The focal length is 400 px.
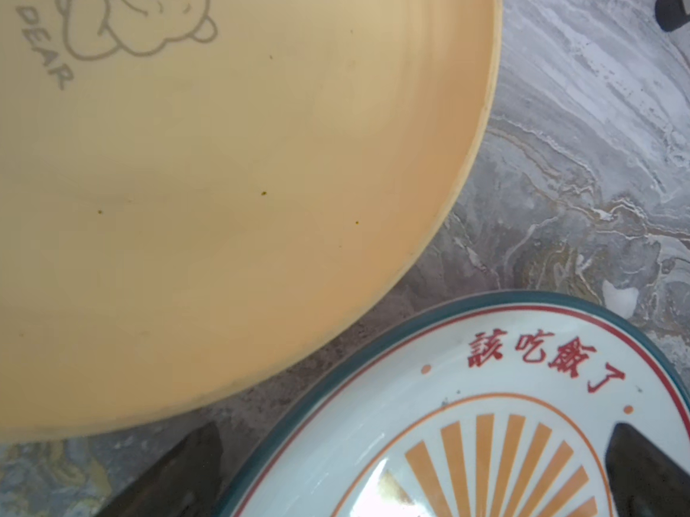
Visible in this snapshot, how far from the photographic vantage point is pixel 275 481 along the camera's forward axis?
0.113 metres

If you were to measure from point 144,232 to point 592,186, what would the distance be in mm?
161

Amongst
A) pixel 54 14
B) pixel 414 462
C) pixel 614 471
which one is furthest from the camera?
pixel 414 462

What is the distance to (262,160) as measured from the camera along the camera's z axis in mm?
121

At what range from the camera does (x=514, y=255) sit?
0.475 feet

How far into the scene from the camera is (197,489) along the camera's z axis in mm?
94

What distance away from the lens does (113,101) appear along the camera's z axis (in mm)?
113

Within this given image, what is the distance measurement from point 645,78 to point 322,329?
0.575 ft

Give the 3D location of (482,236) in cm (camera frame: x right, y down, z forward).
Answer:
(5.2, -0.8, 14.2)

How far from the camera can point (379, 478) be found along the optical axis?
12.8 centimetres

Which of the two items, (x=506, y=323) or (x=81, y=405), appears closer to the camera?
(x=81, y=405)

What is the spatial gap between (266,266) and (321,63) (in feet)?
0.196

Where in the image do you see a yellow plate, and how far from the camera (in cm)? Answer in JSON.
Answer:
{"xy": [159, 148], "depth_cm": 11.6}

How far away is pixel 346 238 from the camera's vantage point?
11.7cm

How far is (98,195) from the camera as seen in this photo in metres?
0.114

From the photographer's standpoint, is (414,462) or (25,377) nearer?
(25,377)

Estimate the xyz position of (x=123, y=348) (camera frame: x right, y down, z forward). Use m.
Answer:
(-0.051, 0.019, 0.107)

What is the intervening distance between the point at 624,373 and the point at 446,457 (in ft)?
0.244
